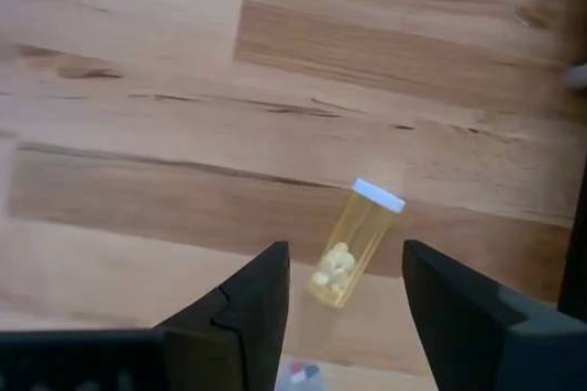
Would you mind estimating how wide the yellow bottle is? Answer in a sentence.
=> For the yellow bottle, the width is 2.5 cm.
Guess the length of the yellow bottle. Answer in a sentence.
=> At its longest, the yellow bottle measures roughly 7.0 cm.
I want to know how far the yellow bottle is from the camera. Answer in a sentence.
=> The camera is separated from the yellow bottle by 19.7 cm.
